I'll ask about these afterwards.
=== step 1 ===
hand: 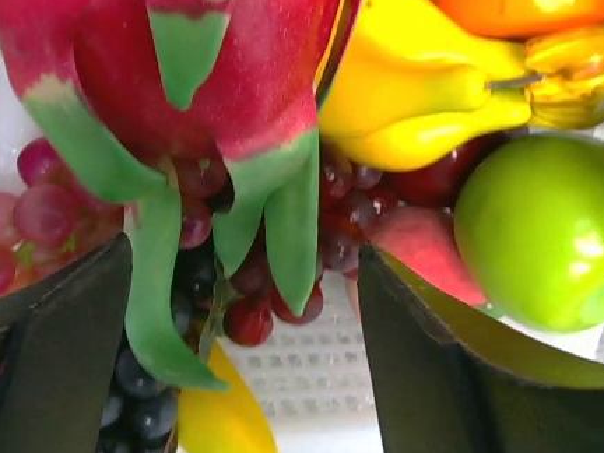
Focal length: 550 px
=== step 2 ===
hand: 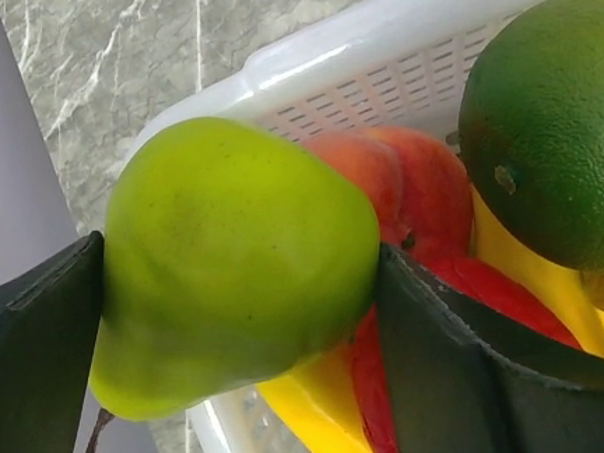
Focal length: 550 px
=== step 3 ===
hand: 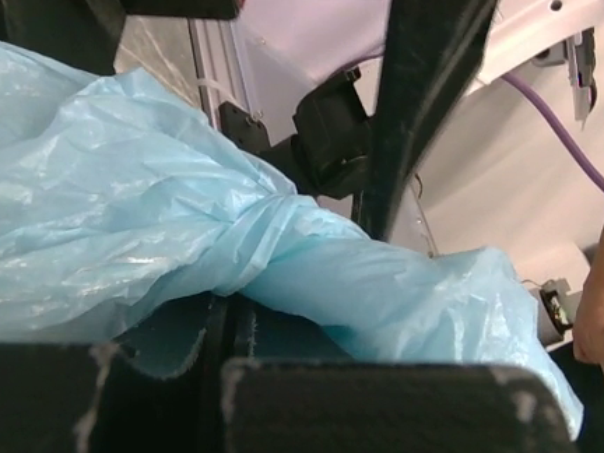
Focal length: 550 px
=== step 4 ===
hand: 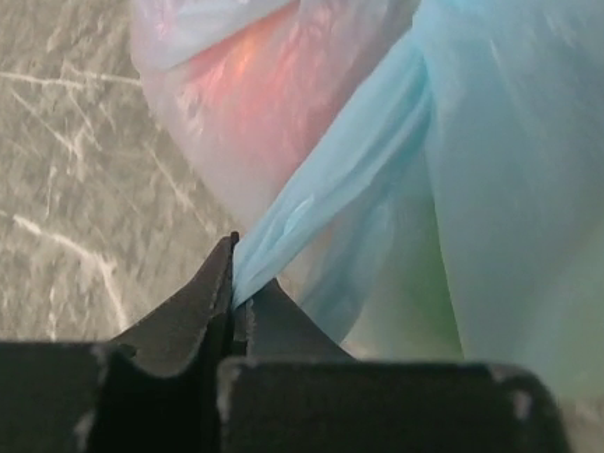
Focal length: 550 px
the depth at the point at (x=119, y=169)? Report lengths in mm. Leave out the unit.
323
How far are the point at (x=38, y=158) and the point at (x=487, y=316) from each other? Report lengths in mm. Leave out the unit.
303
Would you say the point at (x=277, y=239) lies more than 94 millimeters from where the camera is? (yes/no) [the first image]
yes
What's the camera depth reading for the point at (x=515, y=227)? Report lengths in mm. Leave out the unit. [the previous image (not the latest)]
1684
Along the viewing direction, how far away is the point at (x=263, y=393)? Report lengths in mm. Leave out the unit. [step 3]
33
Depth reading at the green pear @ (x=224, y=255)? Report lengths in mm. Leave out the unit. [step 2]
121
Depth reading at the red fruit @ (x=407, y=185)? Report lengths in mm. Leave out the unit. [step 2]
191
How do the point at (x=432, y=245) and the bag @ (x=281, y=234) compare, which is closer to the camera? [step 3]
bag @ (x=281, y=234)
